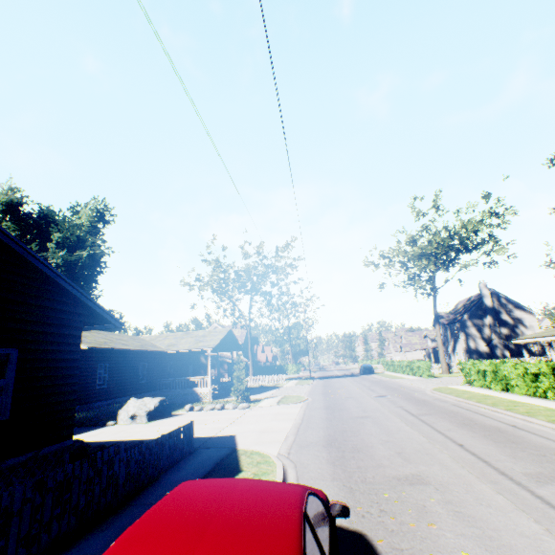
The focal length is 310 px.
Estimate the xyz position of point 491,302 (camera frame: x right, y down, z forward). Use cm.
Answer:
(3131, 382, 4554)

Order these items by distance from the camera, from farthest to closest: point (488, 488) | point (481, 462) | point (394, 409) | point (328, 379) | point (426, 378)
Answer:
point (328, 379) → point (426, 378) → point (394, 409) → point (481, 462) → point (488, 488)

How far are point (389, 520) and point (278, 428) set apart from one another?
8.42 m

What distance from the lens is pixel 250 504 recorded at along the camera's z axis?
259 centimetres

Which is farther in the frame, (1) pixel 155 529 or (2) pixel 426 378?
(2) pixel 426 378

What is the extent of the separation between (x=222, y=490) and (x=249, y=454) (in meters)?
7.52

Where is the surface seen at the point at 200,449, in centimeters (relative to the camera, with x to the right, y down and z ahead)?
(-269, 598, 1050)

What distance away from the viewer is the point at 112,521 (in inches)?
225

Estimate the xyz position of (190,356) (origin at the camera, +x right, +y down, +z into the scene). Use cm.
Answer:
(-1010, 923, 3523)

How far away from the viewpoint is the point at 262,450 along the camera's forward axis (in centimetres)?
1011

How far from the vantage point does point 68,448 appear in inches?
335

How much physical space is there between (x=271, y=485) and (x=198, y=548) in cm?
117

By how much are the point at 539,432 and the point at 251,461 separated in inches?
372

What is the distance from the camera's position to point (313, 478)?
749cm

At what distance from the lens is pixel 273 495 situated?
281cm

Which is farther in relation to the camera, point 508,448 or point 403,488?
point 508,448

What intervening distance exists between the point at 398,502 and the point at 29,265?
10.1m

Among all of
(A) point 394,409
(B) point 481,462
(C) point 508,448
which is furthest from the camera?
(A) point 394,409

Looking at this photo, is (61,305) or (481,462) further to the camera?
(61,305)

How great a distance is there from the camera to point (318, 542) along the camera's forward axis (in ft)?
8.55

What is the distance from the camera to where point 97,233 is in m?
43.2

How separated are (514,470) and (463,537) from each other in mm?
3643

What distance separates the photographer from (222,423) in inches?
609
